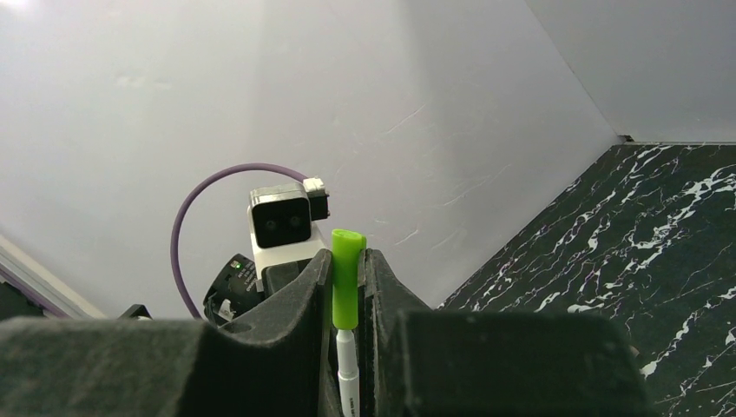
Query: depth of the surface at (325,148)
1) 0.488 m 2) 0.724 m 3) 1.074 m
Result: 2
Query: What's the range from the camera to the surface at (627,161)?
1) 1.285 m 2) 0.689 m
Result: 2
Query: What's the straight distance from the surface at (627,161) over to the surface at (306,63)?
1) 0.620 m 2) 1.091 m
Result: 1
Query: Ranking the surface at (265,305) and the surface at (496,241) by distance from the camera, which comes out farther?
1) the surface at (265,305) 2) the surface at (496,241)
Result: 2
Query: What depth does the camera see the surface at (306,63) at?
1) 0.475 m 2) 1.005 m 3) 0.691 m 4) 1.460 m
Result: 3
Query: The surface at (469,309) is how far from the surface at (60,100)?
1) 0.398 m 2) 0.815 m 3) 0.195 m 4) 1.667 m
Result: 2
